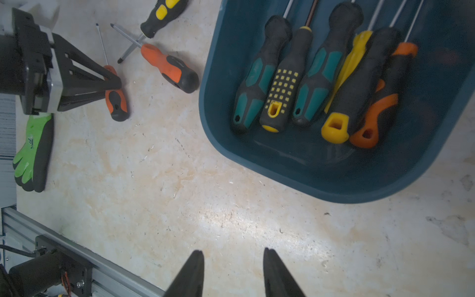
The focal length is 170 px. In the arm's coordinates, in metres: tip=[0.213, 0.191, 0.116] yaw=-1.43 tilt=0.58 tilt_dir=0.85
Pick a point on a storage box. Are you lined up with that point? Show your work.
Storage box: pixel (334, 180)
Going straight down, the gripper lands at: (270, 201)
Error right in the image ≈ 0.059 m
Error up in the image ≈ 0.031 m
Image right, in the arm's axes = (cos(yaw), sin(yaw)) = (cos(-1.43), sin(-1.43)) = (0.140, -0.990)
Image up, in the arm's axes = (-sin(yaw), cos(yaw)) = (0.990, 0.140)
Move = error right × image right + error up × image up = 0.059 × (0.140, -0.990) + 0.031 × (0.990, 0.140) = (0.039, -0.054) m
New position = tip + move = (0.213, 0.191) + (0.039, -0.054) = (0.252, 0.137) m
Length of the move = √(0.039² + (-0.054)²) = 0.067 m
Lined up (within 0.02 m)? 0.067 ≥ 0.02, so no
